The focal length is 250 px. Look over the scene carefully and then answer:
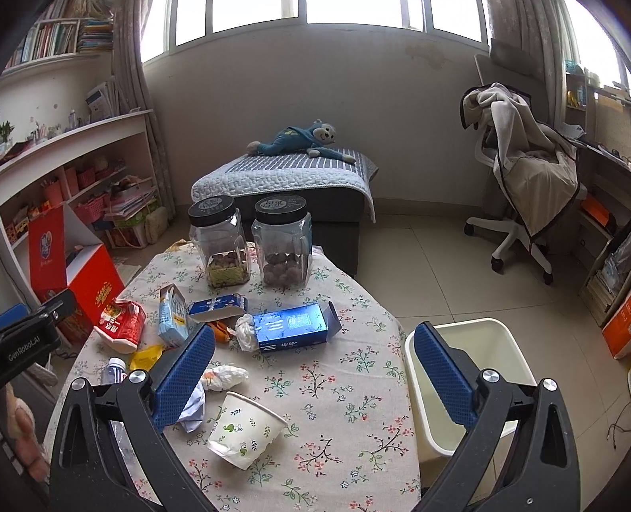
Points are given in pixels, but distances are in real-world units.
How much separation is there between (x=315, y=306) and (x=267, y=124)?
42.26 inches

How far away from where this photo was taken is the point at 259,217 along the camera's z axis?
0.392m

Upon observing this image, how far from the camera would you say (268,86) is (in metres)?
0.979

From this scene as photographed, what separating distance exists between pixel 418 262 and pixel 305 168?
1.874ft

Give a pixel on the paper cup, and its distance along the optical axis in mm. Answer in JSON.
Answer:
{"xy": [246, 429], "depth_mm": 210}

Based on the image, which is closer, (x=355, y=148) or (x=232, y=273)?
(x=232, y=273)

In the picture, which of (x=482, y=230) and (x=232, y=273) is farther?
(x=482, y=230)

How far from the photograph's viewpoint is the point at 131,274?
0.901m

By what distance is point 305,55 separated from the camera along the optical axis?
87.5 centimetres

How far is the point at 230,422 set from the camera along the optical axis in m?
0.216

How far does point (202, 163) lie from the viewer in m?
1.238

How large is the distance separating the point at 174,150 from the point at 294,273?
1.267 m

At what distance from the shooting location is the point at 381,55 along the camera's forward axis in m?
0.841

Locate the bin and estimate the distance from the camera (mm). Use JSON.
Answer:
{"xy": [496, 352], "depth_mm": 352}

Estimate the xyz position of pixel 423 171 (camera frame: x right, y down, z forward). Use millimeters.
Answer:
(586, -458, 1188)

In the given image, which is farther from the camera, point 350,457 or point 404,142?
point 404,142

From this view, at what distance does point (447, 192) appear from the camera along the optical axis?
124.0cm

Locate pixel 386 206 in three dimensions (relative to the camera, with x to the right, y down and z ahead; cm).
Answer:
(38.1, -26.6, 127.1)

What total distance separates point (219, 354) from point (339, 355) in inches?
7.33
